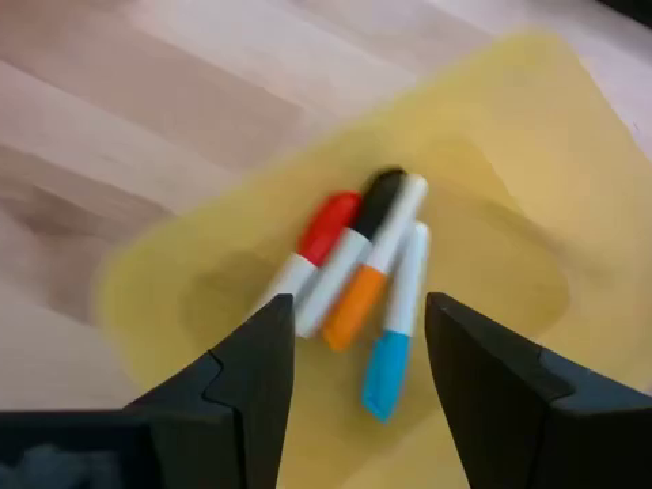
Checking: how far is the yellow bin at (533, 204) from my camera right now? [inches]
9
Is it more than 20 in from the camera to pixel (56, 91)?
No.
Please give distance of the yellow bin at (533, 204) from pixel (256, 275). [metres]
0.14
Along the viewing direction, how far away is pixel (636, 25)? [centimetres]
25
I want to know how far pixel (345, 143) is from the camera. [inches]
9
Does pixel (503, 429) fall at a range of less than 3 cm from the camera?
No.
